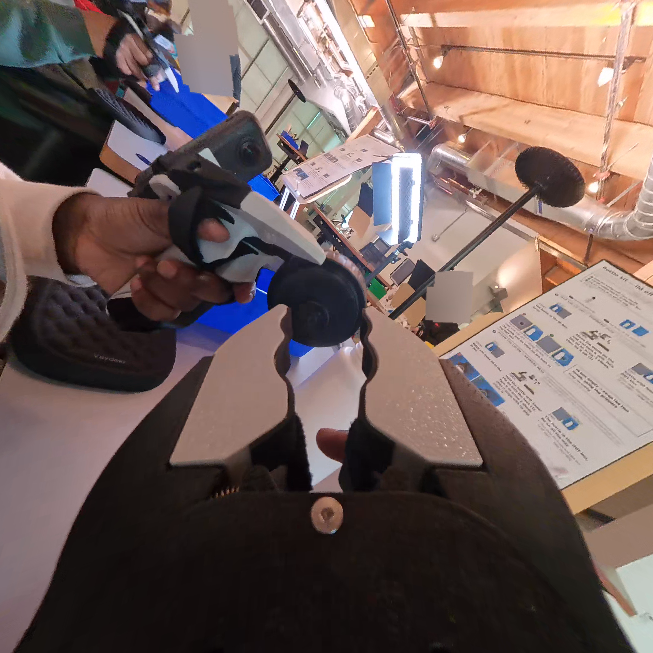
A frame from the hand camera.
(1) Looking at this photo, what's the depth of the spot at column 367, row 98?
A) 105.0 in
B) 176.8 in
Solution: B
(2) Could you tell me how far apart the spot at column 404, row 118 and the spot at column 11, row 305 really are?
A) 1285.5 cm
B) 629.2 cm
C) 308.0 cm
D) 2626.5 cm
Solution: B
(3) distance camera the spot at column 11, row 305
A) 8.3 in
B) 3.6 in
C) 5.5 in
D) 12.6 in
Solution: C
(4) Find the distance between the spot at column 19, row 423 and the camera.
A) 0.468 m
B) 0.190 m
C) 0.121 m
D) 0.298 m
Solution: B
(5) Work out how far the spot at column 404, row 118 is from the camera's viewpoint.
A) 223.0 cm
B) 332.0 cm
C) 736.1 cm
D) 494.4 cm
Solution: D
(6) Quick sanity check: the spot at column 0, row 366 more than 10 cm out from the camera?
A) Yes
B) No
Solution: A
